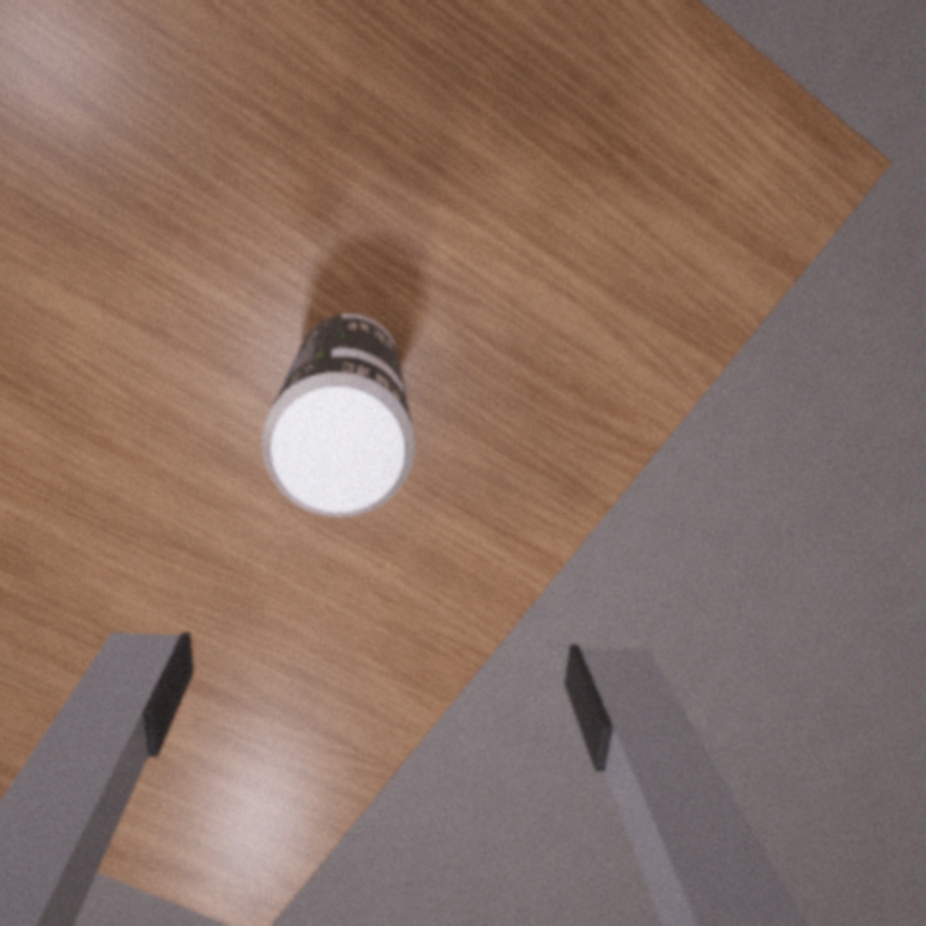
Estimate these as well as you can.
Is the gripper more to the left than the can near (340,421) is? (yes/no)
No.
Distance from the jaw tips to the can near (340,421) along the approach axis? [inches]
4.4 inches.
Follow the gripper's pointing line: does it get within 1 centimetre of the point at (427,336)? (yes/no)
No.
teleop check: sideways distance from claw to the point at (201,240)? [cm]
Left 9.2 centimetres.
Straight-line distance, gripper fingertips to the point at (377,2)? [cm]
29.4 centimetres.
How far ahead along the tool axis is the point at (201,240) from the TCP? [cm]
24.2 centimetres.
